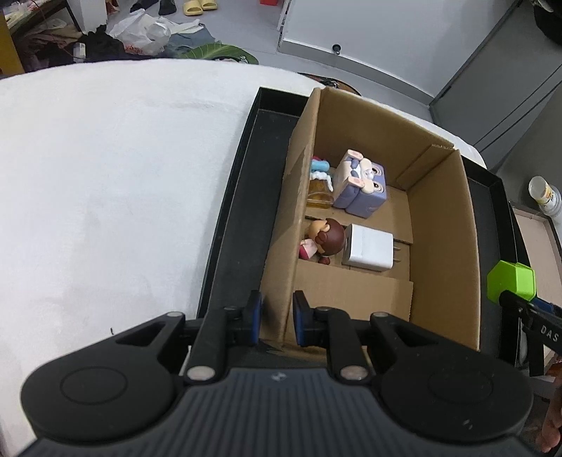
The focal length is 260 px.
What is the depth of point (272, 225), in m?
0.250
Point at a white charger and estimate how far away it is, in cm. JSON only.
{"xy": [369, 248], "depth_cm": 23.5}
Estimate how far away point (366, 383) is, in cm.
5.5
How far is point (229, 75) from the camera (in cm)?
30.7
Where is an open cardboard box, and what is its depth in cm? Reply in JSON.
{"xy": [443, 253], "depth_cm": 21.0}
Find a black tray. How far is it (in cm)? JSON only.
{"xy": [232, 225], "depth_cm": 24.0}
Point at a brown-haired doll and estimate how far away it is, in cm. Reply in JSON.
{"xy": [328, 236], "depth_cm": 21.9}
